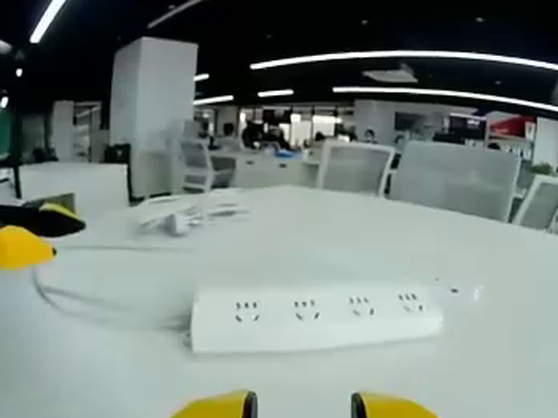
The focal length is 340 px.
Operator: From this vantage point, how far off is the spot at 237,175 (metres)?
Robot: The depth is 3.161 m.
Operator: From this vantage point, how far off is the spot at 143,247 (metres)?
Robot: The depth is 0.474 m.
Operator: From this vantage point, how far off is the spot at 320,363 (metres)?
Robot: The depth is 0.224 m.
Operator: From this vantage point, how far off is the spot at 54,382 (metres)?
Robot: The depth is 0.172 m.
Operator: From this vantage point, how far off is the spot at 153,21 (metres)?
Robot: The depth is 3.908 m.
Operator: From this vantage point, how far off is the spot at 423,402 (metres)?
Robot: The depth is 0.176 m.
